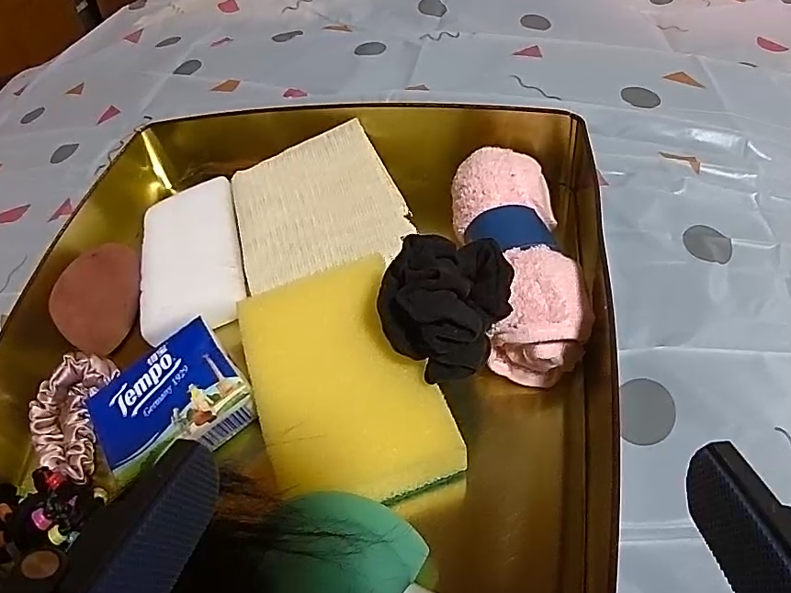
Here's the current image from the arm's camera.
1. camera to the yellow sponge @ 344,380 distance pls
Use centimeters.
21.1 cm
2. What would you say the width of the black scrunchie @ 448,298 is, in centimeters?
4.6 cm
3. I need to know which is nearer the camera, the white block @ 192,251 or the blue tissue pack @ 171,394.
The blue tissue pack
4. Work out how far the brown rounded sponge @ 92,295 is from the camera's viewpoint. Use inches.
9.5 in
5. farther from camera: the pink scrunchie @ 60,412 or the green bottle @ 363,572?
The pink scrunchie
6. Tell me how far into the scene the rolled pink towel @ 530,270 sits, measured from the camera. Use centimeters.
23.4 cm
